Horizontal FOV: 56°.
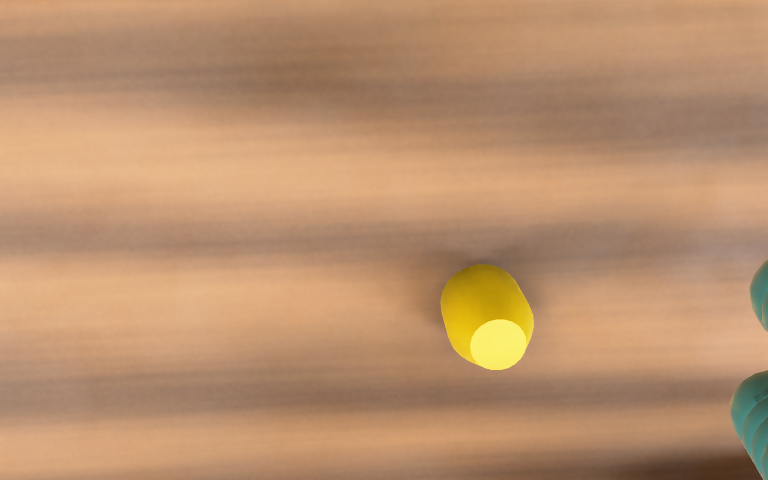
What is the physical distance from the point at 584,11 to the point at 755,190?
7.9 centimetres

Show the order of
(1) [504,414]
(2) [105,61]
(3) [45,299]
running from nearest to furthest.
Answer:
(2) [105,61]
(3) [45,299]
(1) [504,414]

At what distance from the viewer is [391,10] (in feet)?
0.657

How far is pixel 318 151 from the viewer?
8.37 inches

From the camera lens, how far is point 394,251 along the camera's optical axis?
224mm

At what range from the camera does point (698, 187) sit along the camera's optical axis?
221mm

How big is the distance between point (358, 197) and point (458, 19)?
0.059 m

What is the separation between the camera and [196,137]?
210 mm

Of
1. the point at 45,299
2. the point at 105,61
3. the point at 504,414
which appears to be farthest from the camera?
the point at 504,414

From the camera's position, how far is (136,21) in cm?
19.9

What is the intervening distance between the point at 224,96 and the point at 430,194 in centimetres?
6.7

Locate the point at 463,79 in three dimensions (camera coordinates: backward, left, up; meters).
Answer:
(-0.207, -0.023, 0.046)

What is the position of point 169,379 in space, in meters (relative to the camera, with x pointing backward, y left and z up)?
(-0.235, 0.070, -0.046)

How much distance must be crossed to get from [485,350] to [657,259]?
2.70 inches

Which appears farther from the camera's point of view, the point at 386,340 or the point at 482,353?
the point at 386,340

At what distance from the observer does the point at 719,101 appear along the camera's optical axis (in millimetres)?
212

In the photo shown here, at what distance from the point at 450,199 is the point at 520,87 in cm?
3.9

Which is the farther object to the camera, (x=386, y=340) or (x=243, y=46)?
(x=386, y=340)

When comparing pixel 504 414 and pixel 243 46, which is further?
pixel 504 414

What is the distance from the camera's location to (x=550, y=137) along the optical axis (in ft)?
0.702

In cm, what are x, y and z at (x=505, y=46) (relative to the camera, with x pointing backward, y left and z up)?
(-20.5, -3.5, 5.5)

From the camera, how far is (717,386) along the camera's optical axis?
0.244 meters

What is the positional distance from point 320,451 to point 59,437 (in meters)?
0.088
